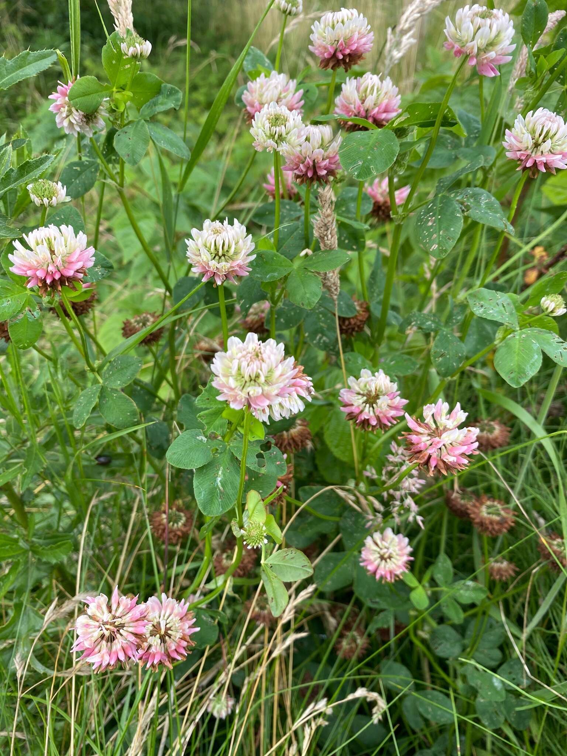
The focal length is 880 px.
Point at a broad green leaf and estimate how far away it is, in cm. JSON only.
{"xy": [217, 484], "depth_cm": 25.8}
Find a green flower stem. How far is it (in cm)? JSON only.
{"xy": [131, 217], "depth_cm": 31.9}
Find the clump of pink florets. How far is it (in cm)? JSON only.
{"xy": [260, 379], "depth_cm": 22.5}
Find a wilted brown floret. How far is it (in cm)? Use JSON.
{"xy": [173, 522], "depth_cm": 33.3}
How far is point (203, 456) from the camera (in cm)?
26.1
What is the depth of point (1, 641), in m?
0.316
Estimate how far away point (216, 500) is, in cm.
25.4
